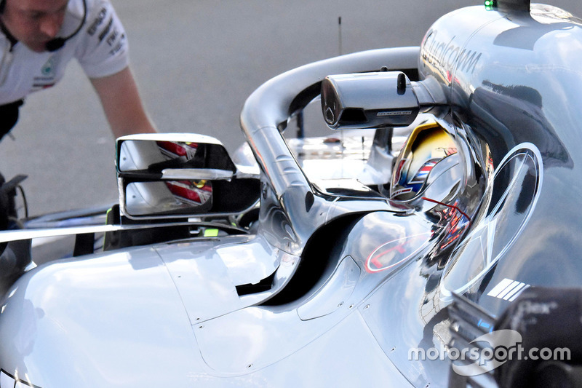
The mirror housing seen at 181,177 lies at roughly 1.8 m from the camera.
The segment joining the mirror housing seen at 181,177 and the driver helmet seen at 420,160 has a length of 0.4 m.
The distance from the camera to the driver helmet seen at 420,160 is 1.8 m.
